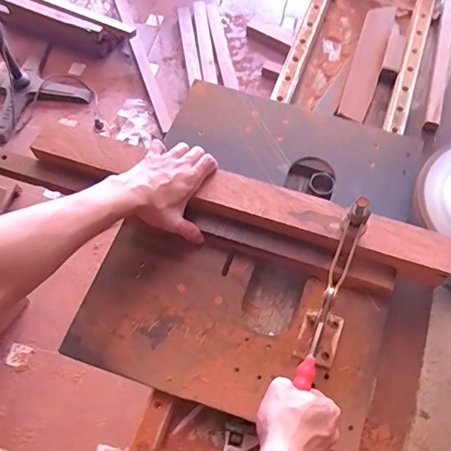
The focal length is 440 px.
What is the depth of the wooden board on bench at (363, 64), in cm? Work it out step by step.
Edges: (384, 7), (350, 119)
True size: about 22.4 cm
Apparent size = sqrt((384 - 350)^2 + (119 - 7)^2) = 117 px
Distance from the camera = focal length * true size / apparent size = 440 * 22.4 / 117 = 84.2 cm
